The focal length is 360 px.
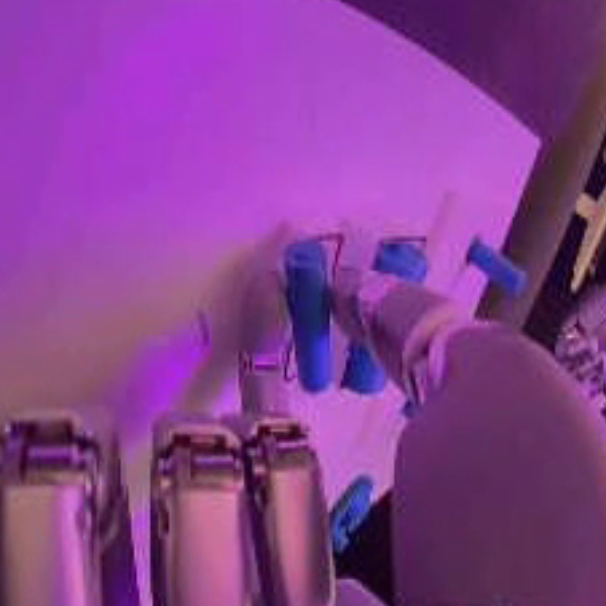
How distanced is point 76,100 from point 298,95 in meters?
0.069

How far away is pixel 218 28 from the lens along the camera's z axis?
90 millimetres

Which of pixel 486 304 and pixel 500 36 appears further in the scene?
pixel 486 304

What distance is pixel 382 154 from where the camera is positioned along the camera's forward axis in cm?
15.7

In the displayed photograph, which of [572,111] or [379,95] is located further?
[572,111]

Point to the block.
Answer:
[312,309]

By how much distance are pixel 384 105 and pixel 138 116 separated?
100 millimetres

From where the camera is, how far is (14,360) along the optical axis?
0.085m

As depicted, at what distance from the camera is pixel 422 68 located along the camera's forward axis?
15.0cm

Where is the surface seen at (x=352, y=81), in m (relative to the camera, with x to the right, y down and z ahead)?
(0.018, -0.068, 0.129)

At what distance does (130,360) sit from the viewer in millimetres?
114

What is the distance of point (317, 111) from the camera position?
0.125 m

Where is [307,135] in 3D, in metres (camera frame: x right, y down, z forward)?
(0.001, -0.049, 0.127)

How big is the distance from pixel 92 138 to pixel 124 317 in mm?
45

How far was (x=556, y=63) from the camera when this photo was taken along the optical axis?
0.250 meters

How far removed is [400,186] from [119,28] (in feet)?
0.451

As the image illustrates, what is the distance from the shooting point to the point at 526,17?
0.191 metres

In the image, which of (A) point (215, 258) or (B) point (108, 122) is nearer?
(B) point (108, 122)
